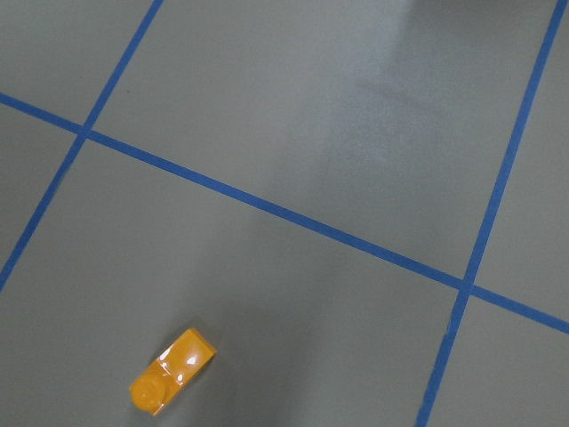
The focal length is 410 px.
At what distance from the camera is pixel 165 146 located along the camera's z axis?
1.350 feet

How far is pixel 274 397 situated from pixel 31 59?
0.422 m

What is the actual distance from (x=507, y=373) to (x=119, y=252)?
0.369 m

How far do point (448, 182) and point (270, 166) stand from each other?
0.568ft

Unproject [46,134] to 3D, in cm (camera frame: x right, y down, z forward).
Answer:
(-24.2, -7.9, 41.6)

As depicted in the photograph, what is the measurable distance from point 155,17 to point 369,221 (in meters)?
0.315

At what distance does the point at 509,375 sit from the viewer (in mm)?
361

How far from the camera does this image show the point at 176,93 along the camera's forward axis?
1.388 ft

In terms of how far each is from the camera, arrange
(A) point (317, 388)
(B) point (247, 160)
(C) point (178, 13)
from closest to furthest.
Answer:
(A) point (317, 388), (B) point (247, 160), (C) point (178, 13)

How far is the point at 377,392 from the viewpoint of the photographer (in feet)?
1.183

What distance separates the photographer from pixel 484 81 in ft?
1.375

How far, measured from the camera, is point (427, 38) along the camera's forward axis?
430 mm

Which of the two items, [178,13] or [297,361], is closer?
[297,361]

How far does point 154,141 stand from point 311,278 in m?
0.207

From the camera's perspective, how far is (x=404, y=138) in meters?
0.408

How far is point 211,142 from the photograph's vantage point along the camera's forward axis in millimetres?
411

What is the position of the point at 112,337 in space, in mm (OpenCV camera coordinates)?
(-158, 114, 374)

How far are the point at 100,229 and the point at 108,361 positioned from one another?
0.399ft

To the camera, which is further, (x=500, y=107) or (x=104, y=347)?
(x=500, y=107)

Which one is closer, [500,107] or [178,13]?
[500,107]

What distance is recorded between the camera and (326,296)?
37.8 centimetres

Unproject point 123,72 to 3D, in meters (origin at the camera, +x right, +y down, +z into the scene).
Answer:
(-0.170, -0.146, 0.429)

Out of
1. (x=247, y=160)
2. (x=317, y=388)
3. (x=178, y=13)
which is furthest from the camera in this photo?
(x=178, y=13)
